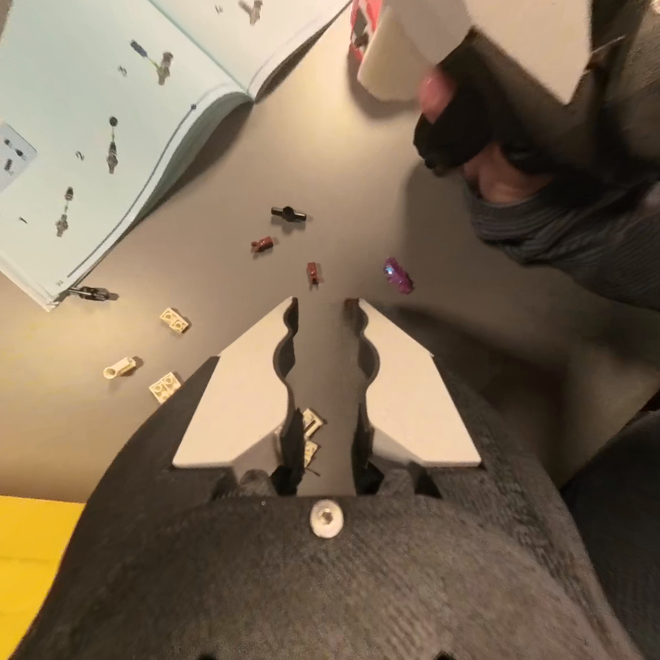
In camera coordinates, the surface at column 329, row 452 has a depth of 19 cm.
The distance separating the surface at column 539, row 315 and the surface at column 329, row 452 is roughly 18 cm.
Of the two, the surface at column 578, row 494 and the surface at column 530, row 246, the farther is the surface at column 578, row 494.
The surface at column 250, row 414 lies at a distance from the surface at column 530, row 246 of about 18 cm.
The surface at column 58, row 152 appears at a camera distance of 18 cm.
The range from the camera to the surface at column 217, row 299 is 19 cm.
